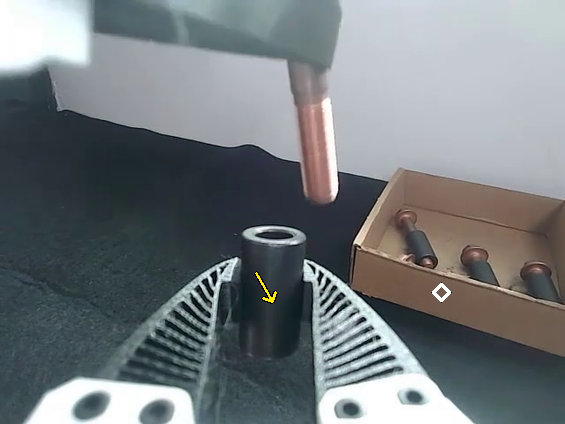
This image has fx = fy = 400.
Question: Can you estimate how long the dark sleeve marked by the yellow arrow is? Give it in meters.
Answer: 0.041 m

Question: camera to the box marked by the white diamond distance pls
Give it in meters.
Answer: 0.265 m

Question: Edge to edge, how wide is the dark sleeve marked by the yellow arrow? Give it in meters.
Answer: 0.019 m

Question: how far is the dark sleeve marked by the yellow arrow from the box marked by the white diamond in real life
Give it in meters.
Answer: 0.185 m

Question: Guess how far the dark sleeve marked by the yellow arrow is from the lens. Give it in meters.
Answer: 0.118 m

